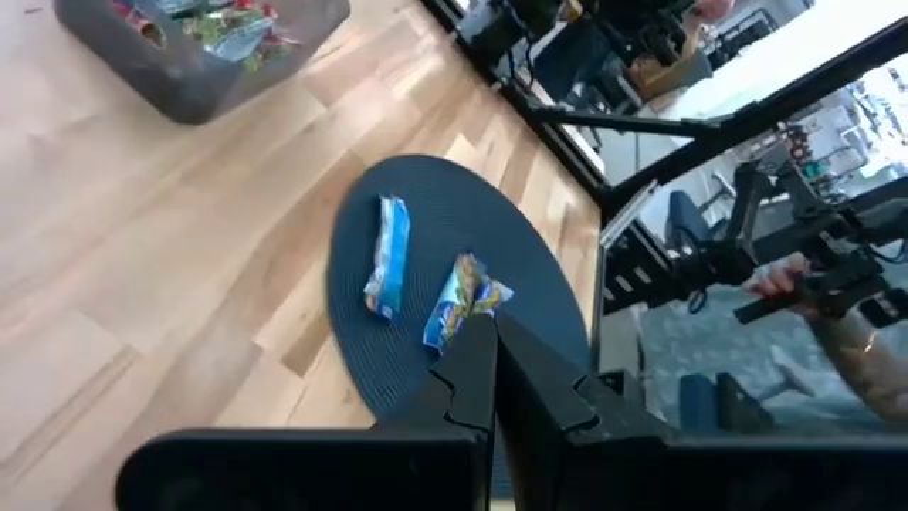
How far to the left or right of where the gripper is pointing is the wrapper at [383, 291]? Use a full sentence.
Seen from the wrist camera, the wrapper at [383, 291] is offset from the fingertips by 75 mm left.
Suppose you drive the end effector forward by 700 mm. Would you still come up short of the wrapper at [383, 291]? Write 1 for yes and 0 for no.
0
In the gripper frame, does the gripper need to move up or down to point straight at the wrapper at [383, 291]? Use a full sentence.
To aim directly at the wrapper at [383, 291], the end effector must shift, in its own frame, down.
